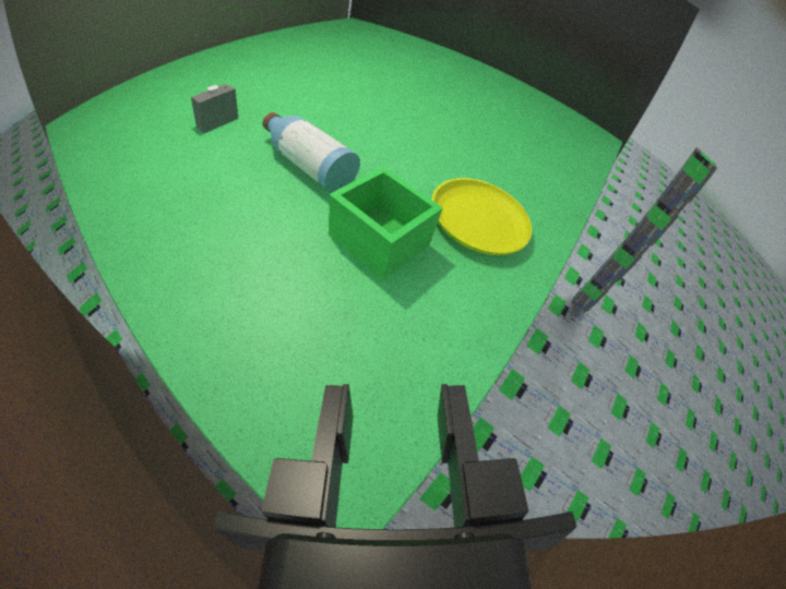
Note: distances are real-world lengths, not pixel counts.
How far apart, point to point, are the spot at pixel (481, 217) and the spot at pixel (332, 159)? 20.9 cm
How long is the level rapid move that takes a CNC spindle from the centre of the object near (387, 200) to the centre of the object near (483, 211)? 14.3 cm
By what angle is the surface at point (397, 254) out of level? 90 deg
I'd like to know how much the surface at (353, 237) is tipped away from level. 90 deg
